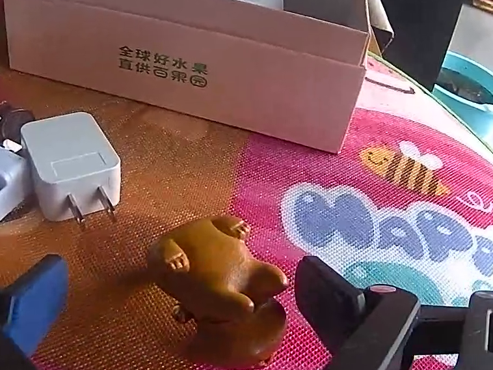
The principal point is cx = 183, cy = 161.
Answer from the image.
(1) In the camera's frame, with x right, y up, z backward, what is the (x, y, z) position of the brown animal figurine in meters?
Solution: (0.013, -0.040, -0.132)
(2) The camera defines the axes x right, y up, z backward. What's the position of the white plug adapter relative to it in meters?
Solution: (-0.041, -0.009, -0.185)
